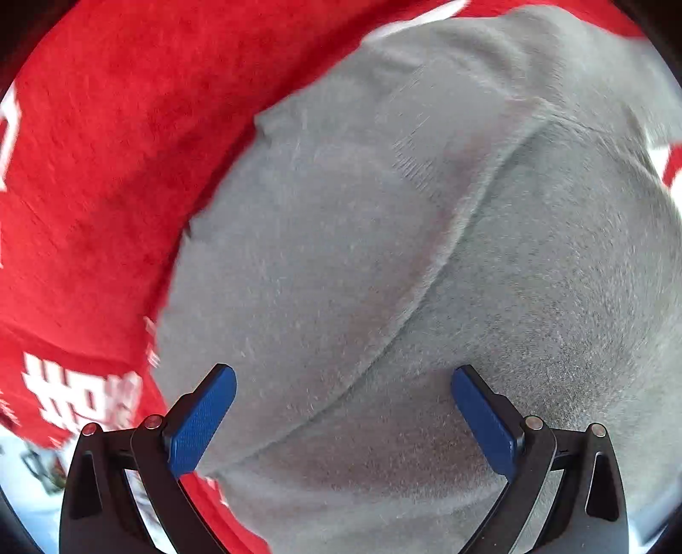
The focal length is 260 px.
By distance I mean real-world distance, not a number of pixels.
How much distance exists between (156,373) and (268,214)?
0.856ft

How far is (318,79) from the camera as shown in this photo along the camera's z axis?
14.6 cm

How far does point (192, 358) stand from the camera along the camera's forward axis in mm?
200

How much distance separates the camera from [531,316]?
89 mm

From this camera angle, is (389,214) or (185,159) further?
(185,159)

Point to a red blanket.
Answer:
(93, 170)

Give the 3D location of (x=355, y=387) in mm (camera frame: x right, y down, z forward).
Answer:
(6, 49, 124)

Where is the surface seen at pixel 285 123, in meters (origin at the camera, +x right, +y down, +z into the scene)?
(-0.041, -0.116, 0.155)

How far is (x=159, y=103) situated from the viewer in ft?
0.35

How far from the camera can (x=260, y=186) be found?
0.541 ft

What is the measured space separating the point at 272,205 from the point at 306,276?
5.5cm

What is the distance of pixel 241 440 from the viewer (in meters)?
0.17

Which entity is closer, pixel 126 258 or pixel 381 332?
pixel 381 332

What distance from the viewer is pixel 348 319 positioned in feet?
0.41

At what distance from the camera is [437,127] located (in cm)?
10.3

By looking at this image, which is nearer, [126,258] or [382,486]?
[382,486]

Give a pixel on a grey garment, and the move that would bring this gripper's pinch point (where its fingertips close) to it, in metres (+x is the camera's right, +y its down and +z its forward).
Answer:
(383,255), offset (0.018, -0.050, -0.012)

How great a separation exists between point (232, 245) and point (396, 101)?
0.14 m

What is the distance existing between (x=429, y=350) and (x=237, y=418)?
14.8 centimetres
